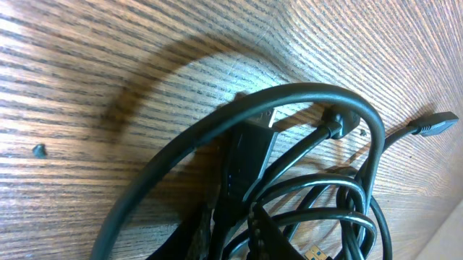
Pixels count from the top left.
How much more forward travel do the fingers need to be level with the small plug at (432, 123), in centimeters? 9.0 centimeters.
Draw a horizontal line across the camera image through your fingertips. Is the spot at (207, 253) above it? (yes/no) No.
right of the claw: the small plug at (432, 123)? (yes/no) Yes.
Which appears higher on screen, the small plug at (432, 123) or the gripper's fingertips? The small plug at (432, 123).
